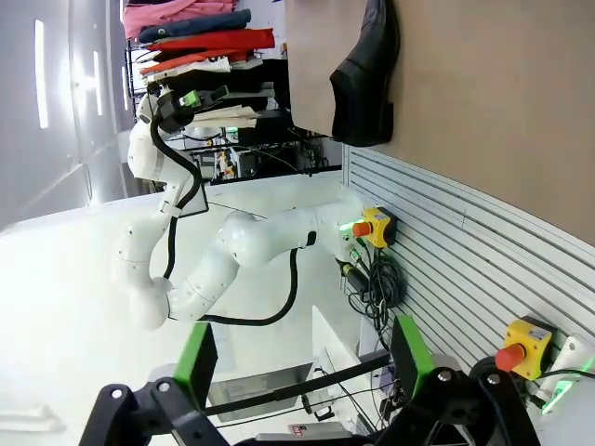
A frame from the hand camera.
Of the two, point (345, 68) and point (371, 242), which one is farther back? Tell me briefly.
Farther: point (371, 242)
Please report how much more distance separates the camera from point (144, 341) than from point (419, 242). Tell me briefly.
Close to 23.5 inches.
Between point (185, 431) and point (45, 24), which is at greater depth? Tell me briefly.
Point (45, 24) is farther.
